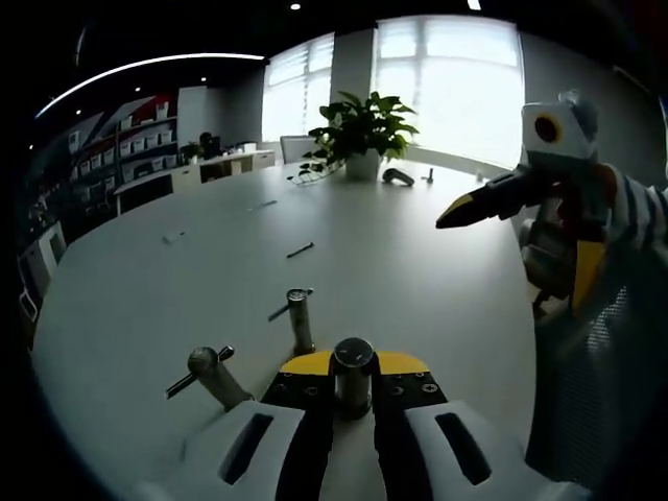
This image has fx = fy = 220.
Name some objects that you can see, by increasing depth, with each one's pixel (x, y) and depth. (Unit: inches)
green potted plant: [358, 134], 28.1 in
gray chair: [293, 147], 59.9 in

